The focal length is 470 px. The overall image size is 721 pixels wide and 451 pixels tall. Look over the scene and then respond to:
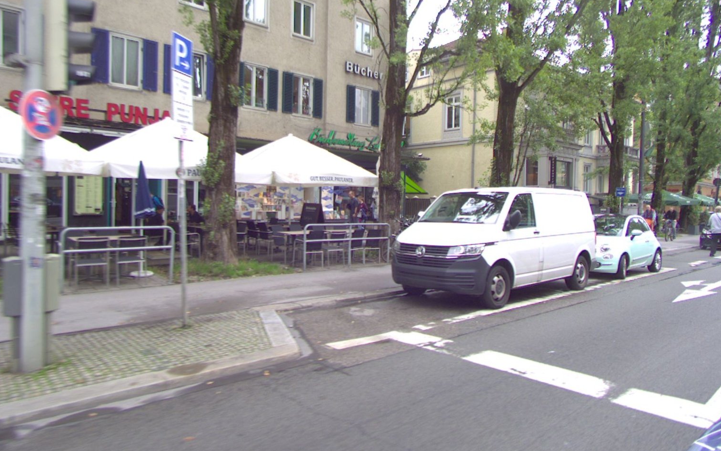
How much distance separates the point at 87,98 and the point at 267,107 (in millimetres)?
6877

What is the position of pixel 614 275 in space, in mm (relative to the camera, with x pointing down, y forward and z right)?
(1110, 11501, 5894)

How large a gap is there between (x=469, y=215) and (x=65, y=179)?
11895 millimetres

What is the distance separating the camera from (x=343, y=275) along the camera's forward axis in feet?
32.5

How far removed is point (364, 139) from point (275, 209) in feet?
18.7

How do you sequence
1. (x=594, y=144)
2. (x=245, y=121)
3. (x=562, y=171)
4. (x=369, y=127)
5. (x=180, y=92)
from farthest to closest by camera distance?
(x=594, y=144) > (x=562, y=171) > (x=369, y=127) > (x=245, y=121) > (x=180, y=92)

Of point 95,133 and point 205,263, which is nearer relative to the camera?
point 205,263

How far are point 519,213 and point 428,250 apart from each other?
156 cm

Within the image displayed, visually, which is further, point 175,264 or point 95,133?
point 95,133

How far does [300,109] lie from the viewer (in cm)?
1949

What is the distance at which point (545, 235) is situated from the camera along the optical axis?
336 inches

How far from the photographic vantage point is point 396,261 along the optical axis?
26.3 feet

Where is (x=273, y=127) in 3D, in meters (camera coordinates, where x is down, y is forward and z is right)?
(-3.75, 18.51, -3.48)

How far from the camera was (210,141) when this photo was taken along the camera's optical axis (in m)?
9.96

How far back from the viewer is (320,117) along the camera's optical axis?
20081mm

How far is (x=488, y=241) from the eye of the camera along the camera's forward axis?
740 cm

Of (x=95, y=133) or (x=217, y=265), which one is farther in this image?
(x=95, y=133)

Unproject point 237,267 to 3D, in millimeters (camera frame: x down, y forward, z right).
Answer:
(850, 9843, -2587)

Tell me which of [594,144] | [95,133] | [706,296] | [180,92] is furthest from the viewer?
[594,144]

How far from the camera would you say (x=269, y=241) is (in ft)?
40.6

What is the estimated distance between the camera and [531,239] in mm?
8210

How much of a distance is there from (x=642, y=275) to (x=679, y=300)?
11.9 feet

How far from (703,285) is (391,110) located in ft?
27.3
